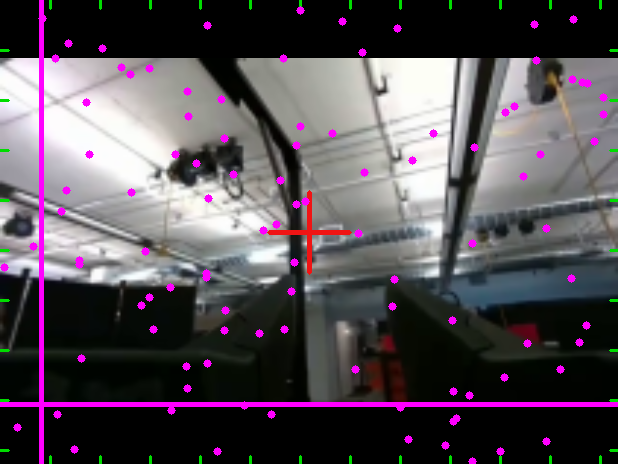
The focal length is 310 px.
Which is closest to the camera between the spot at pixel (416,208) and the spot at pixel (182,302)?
the spot at pixel (182,302)
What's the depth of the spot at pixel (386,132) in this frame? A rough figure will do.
approximately 2.7 metres
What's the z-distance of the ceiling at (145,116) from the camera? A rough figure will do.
approximately 2.5 metres
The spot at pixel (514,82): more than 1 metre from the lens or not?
yes
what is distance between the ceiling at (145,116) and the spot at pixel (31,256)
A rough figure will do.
approximately 3.9 metres
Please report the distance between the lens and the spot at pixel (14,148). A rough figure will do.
approximately 2.7 metres
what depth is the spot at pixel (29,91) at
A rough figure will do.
approximately 2.3 metres
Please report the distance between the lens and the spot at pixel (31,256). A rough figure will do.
approximately 4.7 metres
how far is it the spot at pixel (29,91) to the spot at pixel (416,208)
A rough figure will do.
approximately 3.8 metres
